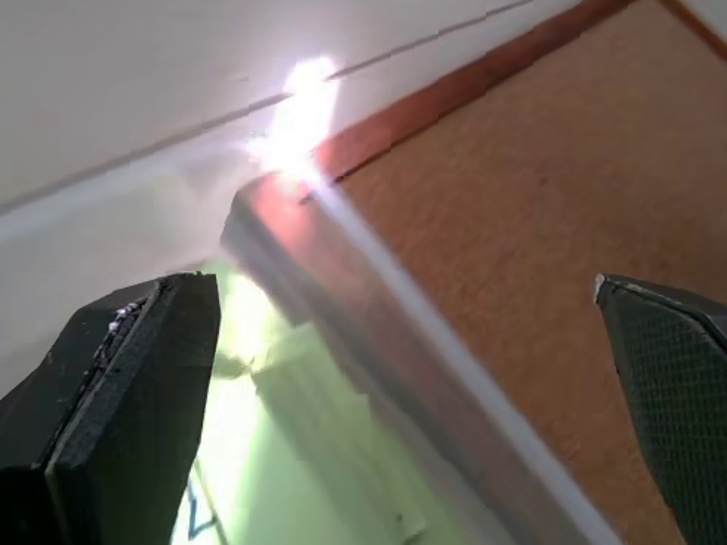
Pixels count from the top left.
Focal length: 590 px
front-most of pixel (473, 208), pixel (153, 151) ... pixel (153, 151)
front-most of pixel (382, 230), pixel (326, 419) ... pixel (326, 419)
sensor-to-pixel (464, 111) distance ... 10.9in
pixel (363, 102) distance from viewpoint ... 10.4in
